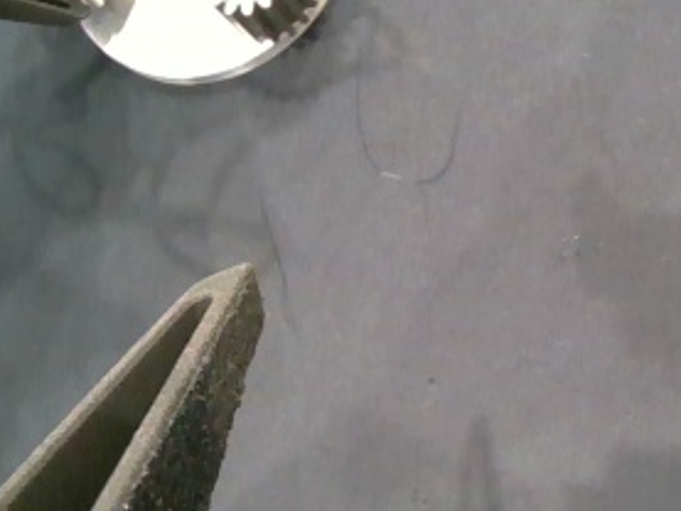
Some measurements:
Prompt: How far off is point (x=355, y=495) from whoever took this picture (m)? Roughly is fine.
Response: Point (x=355, y=495) sits about 0.31 m away.

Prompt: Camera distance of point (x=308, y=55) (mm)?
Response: I'd estimate 362 mm.

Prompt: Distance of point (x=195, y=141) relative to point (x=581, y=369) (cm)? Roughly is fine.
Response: Straight line: 20 cm.

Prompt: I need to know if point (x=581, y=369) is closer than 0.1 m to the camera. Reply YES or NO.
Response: NO

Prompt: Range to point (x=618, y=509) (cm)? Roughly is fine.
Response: The camera is 28 cm from point (x=618, y=509).

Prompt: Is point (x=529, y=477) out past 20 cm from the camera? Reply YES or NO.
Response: YES

